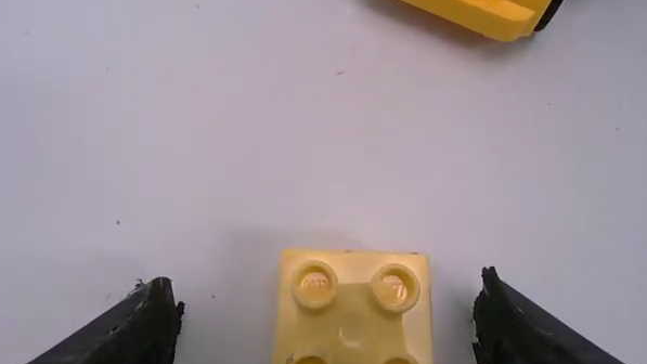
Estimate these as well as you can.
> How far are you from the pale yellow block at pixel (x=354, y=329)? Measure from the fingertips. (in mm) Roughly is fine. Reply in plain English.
12 mm away.
